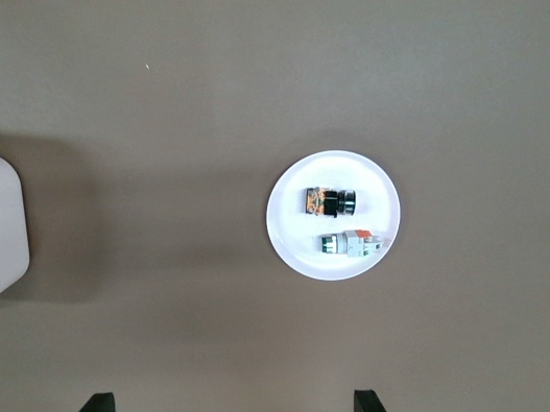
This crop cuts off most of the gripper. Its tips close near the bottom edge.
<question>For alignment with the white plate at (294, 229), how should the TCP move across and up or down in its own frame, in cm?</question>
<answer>To center the white plate at (294, 229) on the tool axis, the gripper moves 6.3 centimeters to the right and 4.2 centimeters up.</answer>
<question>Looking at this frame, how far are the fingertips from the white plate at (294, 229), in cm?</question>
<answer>The fingertips are 43.4 centimeters from the white plate at (294, 229).</answer>
